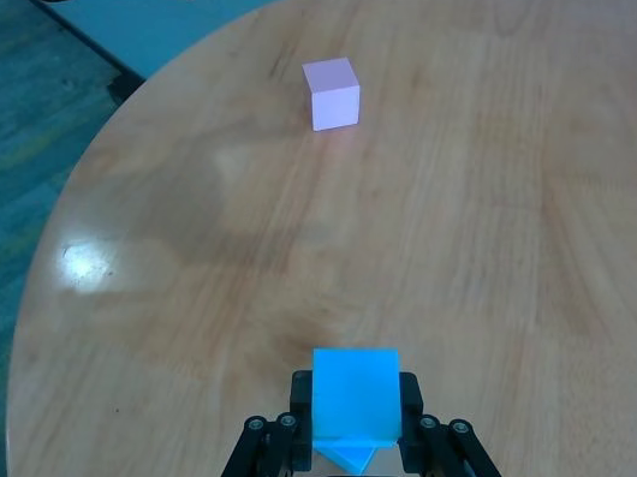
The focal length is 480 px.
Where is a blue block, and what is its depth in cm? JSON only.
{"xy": [357, 393], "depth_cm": 15.3}
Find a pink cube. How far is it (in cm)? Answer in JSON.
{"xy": [335, 90], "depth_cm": 28.8}
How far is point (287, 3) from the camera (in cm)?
39.1
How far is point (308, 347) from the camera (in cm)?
23.6
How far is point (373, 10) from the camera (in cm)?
38.4
